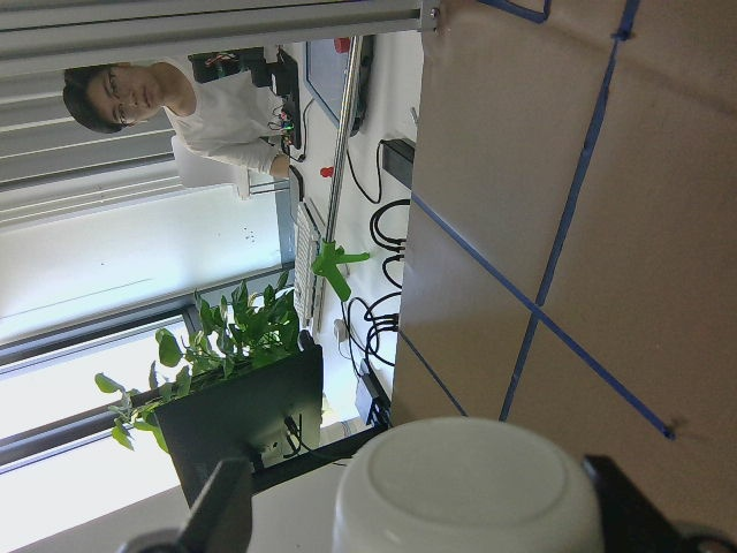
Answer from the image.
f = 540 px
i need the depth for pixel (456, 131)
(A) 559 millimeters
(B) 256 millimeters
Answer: A
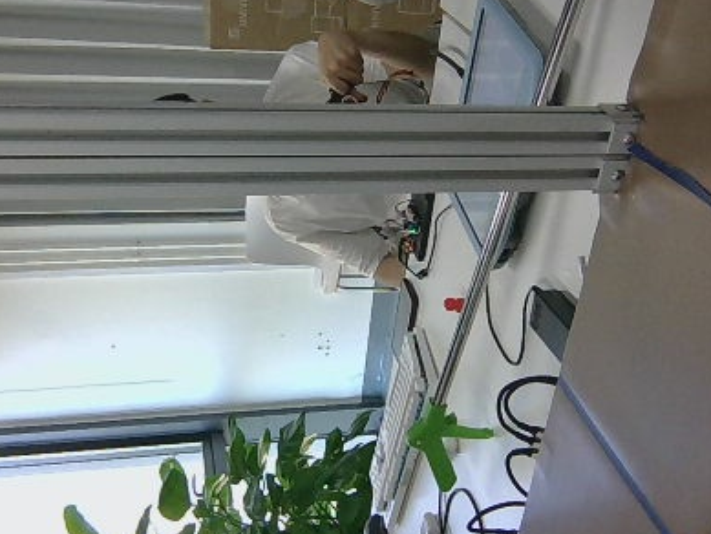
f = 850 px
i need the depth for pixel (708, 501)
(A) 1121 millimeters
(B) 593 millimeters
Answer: B
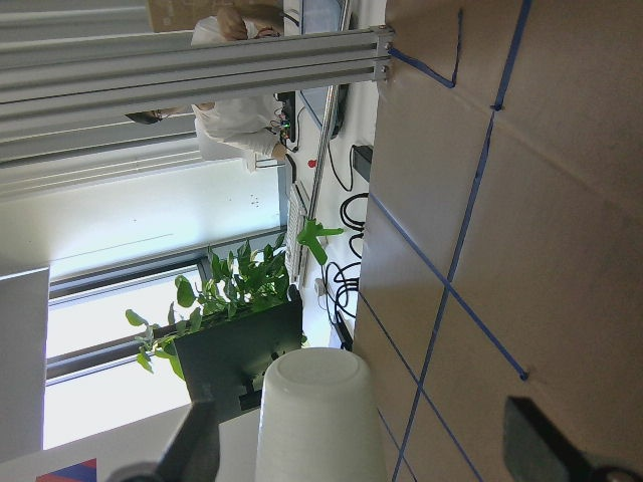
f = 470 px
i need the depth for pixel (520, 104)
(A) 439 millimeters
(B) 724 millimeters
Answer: A
